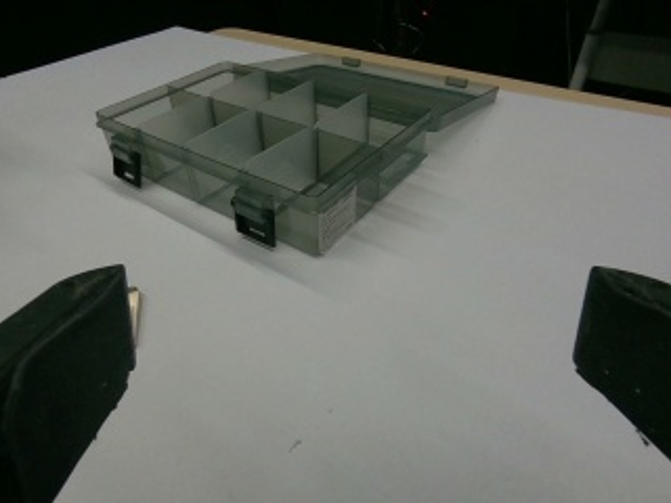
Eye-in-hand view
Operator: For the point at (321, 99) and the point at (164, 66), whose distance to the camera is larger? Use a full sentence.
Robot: Looking at the point at (321, 99) and the point at (164, 66), the one further back is the point at (164, 66).
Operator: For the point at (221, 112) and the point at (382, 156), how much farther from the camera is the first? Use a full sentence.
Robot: Along the depth axis, the point at (221, 112) lies beyond the point at (382, 156) by 2.6 inches.
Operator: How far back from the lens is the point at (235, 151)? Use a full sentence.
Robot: From where the picture was taken, the point at (235, 151) is about 11.8 inches away.
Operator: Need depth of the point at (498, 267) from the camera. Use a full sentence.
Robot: The distance from the camera to the point at (498, 267) is 9.7 inches.
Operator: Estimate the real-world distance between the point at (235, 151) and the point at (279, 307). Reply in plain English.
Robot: Straight-line distance, the point at (235, 151) to the point at (279, 307): 5.0 inches.
